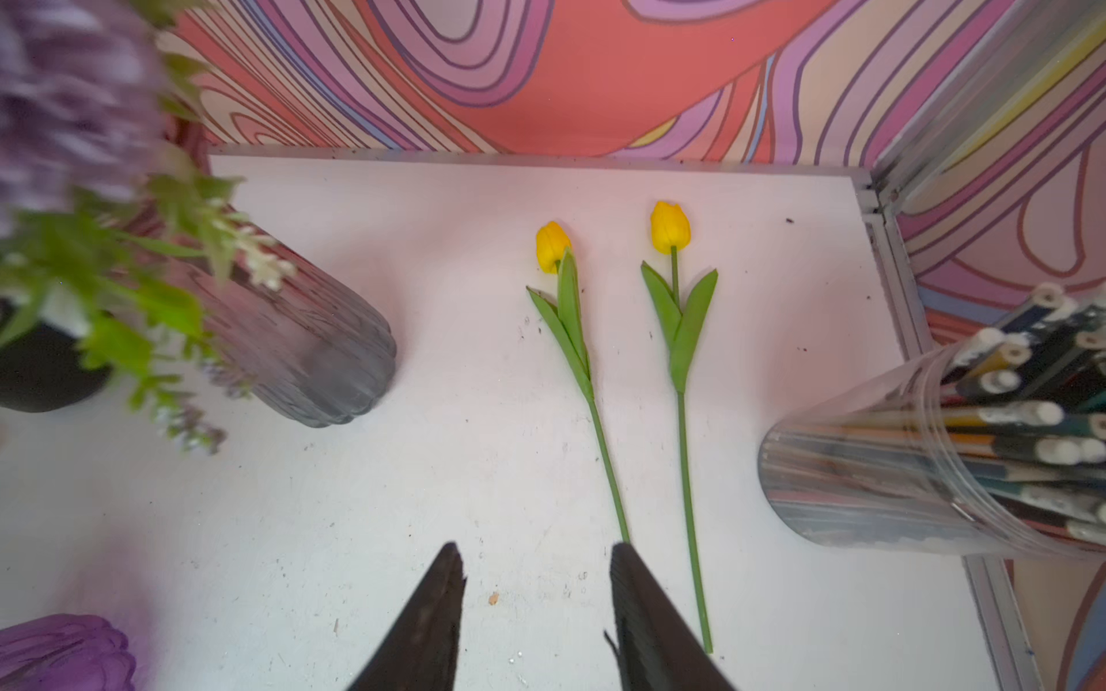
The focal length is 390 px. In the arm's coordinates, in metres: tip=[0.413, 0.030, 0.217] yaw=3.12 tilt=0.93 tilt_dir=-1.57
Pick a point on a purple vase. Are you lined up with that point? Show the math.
Purple vase: at (75, 656)
Spot straight below the gripper: (543, 558)
Offset right in the image ≈ -0.291 m
Offset up in the image ≈ -0.055 m
Image right, in the arm's axes = (cos(yaw), sin(yaw)) = (cos(3.12), sin(3.12)) = (-1.000, 0.022)
Image up, in the arm's axes = (-sin(yaw), cos(yaw)) = (-0.022, -1.000)
Move = offset right * image right + offset up * image up = -0.291 * (-1.000, 0.022) + (-0.055) * (-0.022, -1.000) = (0.292, 0.049) m
Target = tip + move = (0.413, 0.030) + (0.292, 0.049) = (0.705, 0.079) m
Distance to move = sqrt(0.292^2 + 0.049^2) = 0.296 m
Lined up (within 0.02 m)? 0.296 >= 0.02, so no
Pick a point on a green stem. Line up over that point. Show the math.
Green stem: at (685, 466)
Spot straight below the gripper: (543, 558)
Offset right in the image ≈ 0.108 m
Offset up in the image ≈ 0.059 m
Image right, in the arm's axes = (cos(yaw), sin(yaw)) = (cos(3.12), sin(3.12)) = (-1.000, 0.022)
Image up, in the arm's axes = (-sin(yaw), cos(yaw)) = (-0.022, -1.000)
Move = offset right * image right + offset up * image up = 0.108 * (-1.000, 0.022) + 0.059 * (-0.022, -1.000) = (-0.109, -0.057) m
Target = tip + move = (0.413, 0.030) + (-0.109, -0.057) = (0.304, -0.027) m
Distance to move = sqrt((-0.109)^2 + (-0.057)^2) = 0.123 m
Lined up to begin with (within 0.02 m)? 0.123 >= 0.02, so no
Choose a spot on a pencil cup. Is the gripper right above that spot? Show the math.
Pencil cup: at (866, 478)
Spot straight below the gripper: (543, 558)
Offset right in the image ≈ 0.165 m
Offset up in the image ≈ 0.037 m
Image right, in the arm's axes = (cos(yaw), sin(yaw)) = (cos(3.12), sin(3.12)) = (-1.000, 0.022)
Image up, in the arm's axes = (-sin(yaw), cos(yaw)) = (-0.022, -1.000)
Move = offset right * image right + offset up * image up = 0.165 * (-1.000, 0.022) + 0.037 * (-0.022, -1.000) = (-0.166, -0.033) m
Target = tip + move = (0.413, 0.030) + (-0.166, -0.033) = (0.247, -0.003) m
Distance to move = sqrt((-0.166)^2 + (-0.033)^2) = 0.169 m
Lined up (within 0.02 m)? 0.169 >= 0.02, so no
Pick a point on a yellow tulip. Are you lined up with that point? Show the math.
Yellow tulip: at (555, 240)
Spot straight below the gripper: (543, 558)
Offset right in the image ≈ 0.010 m
Offset up in the image ≈ 0.246 m
Image right, in the arm's axes = (cos(yaw), sin(yaw)) = (cos(3.12), sin(3.12)) = (-1.000, 0.022)
Image up, in the arm's axes = (-sin(yaw), cos(yaw)) = (-0.022, -1.000)
Move = offset right * image right + offset up * image up = 0.010 * (-1.000, 0.022) + 0.246 * (-0.022, -1.000) = (-0.015, -0.246) m
Target = tip + move = (0.413, 0.030) + (-0.015, -0.246) = (0.398, -0.216) m
Distance to move = sqrt((-0.015)^2 + (-0.246)^2) = 0.246 m
Lined up (within 0.02 m)? 0.246 >= 0.02, so no
